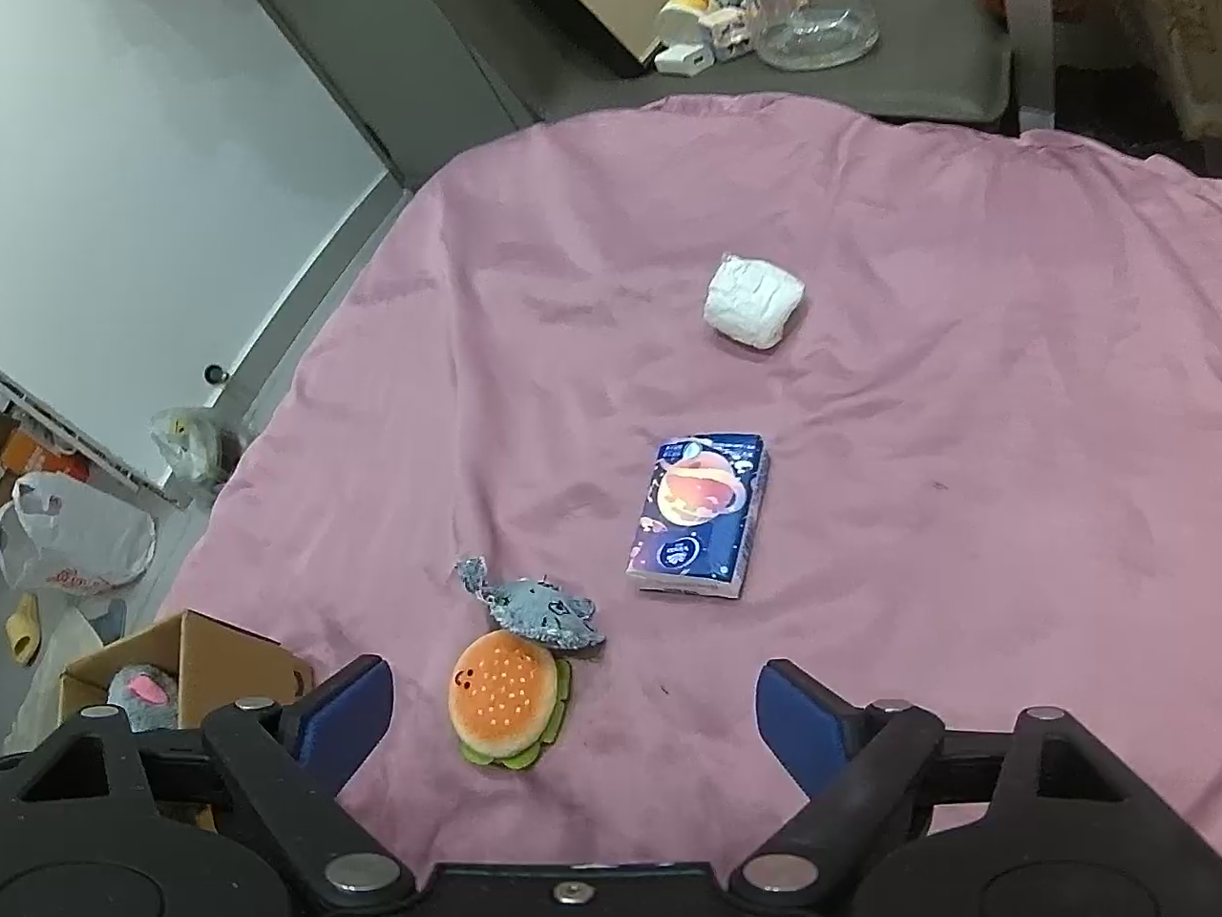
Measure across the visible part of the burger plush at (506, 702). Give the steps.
True span ~ 4.8 cm
Edges: (450, 679), (551, 721)
Span in the image = sqrt((551 - 450)**2 + (721 - 679)**2) = 109 px
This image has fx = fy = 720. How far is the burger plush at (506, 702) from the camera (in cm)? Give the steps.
Depth = focal length * true span / span in the image = 720 * 4.8 / 109 = 31.7 cm
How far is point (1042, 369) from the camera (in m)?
0.271
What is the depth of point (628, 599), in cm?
31.9
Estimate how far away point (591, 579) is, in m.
0.334
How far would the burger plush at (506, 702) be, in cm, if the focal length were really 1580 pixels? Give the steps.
Depth = focal length * true span / span in the image = 1580 * 4.8 / 109 = 69.6 cm
